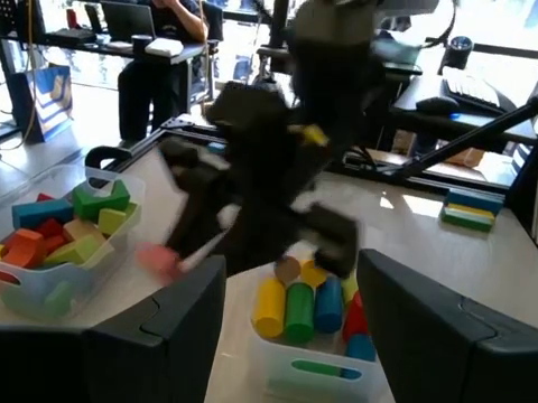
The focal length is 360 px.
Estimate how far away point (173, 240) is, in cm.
25.0
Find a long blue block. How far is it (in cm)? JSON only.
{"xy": [327, 298], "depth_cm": 39.4}
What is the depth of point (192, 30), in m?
2.324
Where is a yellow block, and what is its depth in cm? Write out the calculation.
Position in the image: (268, 314)
Opposite edges: (254, 306), (283, 308)
Apparent span = √((283 - 254)² + (308 - 306)²) = 29 px
Physical span ≈ 3.1 cm
Distance from the camera = focal length × physical span / apparent span = 360 × 3.1 / 29 = 38.5 cm
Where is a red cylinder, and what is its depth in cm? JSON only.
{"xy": [355, 322], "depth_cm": 36.2}
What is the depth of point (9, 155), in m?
2.550
